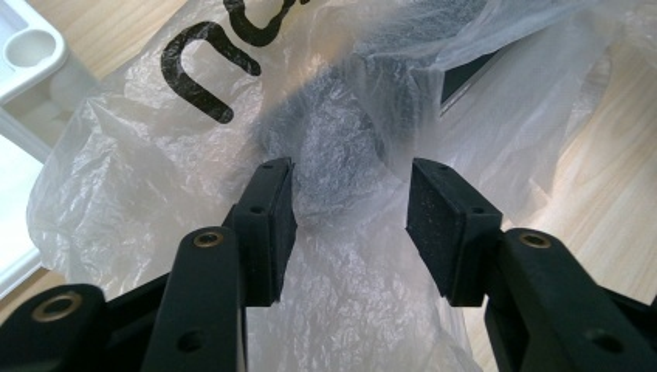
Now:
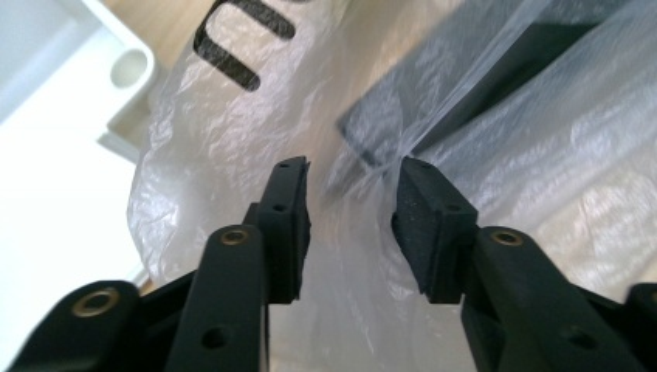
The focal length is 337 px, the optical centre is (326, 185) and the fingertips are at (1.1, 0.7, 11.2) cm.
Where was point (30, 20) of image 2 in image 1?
out of view
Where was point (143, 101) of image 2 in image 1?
[44, 85]
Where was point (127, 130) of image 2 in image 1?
[21, 112]
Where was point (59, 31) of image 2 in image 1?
out of view
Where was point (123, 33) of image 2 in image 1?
[27, 12]
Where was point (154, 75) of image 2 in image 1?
[62, 59]
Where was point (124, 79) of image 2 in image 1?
[23, 59]
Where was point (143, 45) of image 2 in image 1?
[51, 27]
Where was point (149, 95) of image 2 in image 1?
[53, 79]
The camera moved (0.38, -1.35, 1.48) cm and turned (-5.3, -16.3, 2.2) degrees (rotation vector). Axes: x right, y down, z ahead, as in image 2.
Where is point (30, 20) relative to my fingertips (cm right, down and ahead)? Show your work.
Same point in image 1: out of view, so can't triangulate
Depth ≈ 22.8 cm
Right of the camera ≈ -20.3 cm
Down from the camera ≈ -11.2 cm
From the fingertips = (right, down, depth) - fingertips = (-20.3, -11.2, 22.8) - (1.1, 0.7, 11.2) = (-21.4, -11.9, 11.6) cm
Between the fingers? no
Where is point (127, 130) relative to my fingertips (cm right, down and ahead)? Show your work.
Same point in image 1: (21, 112)
Lens distortion: small
Corrected for the turn = (21, 112) rotated by (5.3, 16.3, -2.2) degrees = (156, 103)
Parallax in x = 156 - 127 = 29 px
Pixels from centre = 156 - 326 = -170 px
Depth = (focal length × move right - pixels from centre × move ahead) / parallax = (337 × 0.38 - (-170) × 1.48) / 29 = (128.06 - (-251.6)) / 29 = 379.66 / 29 = 13.1 cm
Right of the camera = (x - centre x) × depth / focal length = (127 - 326) × 13.1 / 337 = -7.7 cm
Down from the camera = (y - centre y) × depth / focal length = (130 - 185) × 13.1 / 337 = -2.1 cm
From the fingertips = (right, down, depth) - fingertips = (-7.7, -2.1, 13.1) - (1.1, 0.7, 11.2) = (-8.8, -2.8, 1.9) cm
Between the fingers? no
